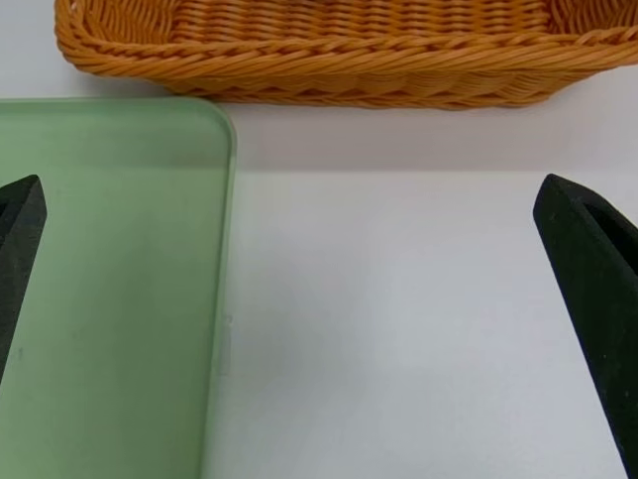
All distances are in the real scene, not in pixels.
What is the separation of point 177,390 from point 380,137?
0.592ft

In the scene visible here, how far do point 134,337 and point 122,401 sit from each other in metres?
0.03

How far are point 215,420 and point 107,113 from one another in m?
0.20

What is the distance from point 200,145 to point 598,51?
208mm

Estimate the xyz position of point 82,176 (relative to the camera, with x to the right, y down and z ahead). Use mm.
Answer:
(-141, -38, 367)

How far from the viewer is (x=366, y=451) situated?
30.9 cm

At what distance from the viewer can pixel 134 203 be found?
0.36 metres

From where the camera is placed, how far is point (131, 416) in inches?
12.37

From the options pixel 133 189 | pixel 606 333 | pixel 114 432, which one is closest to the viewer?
pixel 606 333

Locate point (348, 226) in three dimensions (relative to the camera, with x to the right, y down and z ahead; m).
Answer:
(0.015, -0.007, 0.355)

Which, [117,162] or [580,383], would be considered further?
[117,162]

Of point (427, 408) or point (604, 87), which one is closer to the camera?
point (427, 408)

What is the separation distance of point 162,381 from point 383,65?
187 mm

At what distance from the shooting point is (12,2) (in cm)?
42.2

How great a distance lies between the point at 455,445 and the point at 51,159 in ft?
0.90

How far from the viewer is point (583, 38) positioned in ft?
0.95

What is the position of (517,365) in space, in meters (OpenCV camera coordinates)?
(0.094, 0.060, 0.325)

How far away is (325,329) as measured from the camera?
33.3 centimetres

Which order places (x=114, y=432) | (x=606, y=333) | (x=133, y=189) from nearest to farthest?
(x=606, y=333) → (x=114, y=432) → (x=133, y=189)

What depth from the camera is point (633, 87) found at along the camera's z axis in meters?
0.39

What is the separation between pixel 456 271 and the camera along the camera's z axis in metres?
0.34

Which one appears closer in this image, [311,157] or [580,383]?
[580,383]

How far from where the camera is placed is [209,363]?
32.1 centimetres
